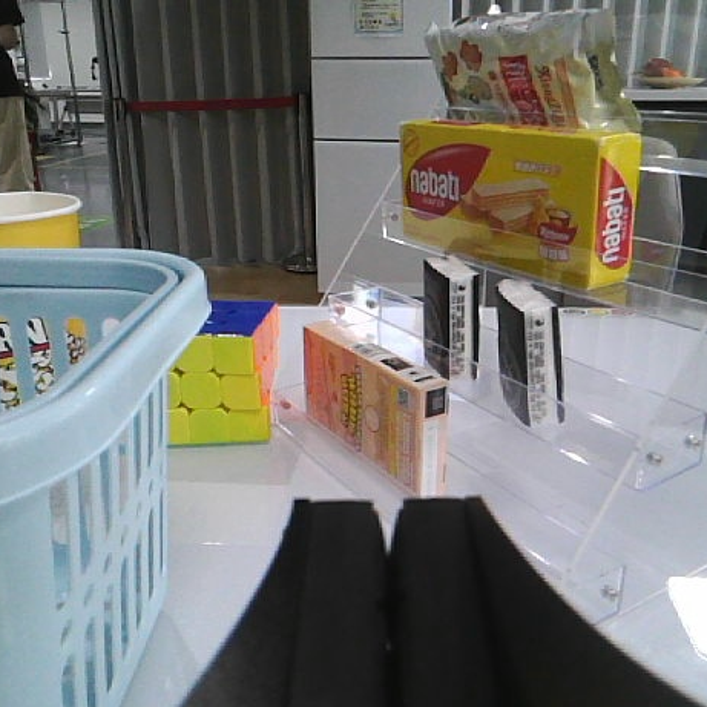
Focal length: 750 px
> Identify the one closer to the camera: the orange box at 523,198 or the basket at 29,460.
the basket
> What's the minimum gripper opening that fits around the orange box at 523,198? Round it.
about 9 cm
